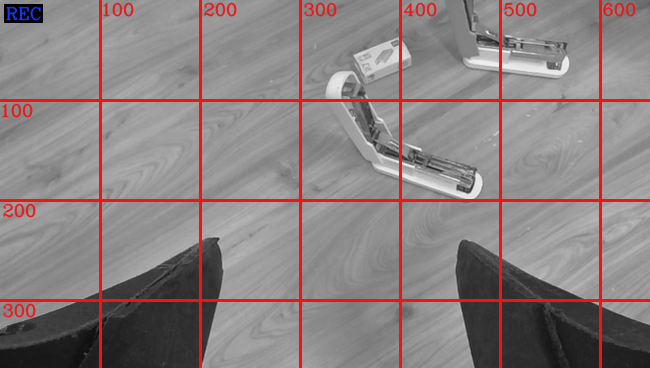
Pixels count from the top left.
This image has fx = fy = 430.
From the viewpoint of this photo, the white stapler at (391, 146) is 38.4 centimetres away.
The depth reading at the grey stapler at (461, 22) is 40.4 centimetres.
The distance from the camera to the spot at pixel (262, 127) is 45.7 centimetres.
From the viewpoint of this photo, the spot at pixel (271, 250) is 40.3 centimetres away.
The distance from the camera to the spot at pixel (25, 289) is 41.8 centimetres.
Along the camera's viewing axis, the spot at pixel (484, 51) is 43.4 centimetres out.
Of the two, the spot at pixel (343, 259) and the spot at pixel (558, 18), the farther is the spot at pixel (558, 18).
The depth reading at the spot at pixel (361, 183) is 41.9 centimetres.
